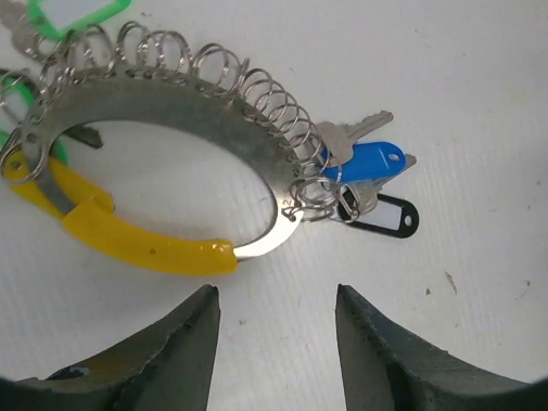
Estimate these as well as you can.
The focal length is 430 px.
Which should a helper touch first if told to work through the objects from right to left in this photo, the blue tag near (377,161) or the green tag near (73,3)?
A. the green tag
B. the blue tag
B
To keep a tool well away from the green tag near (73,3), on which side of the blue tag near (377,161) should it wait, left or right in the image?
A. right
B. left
A
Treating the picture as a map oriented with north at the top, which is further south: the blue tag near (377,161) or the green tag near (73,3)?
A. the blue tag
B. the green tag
A
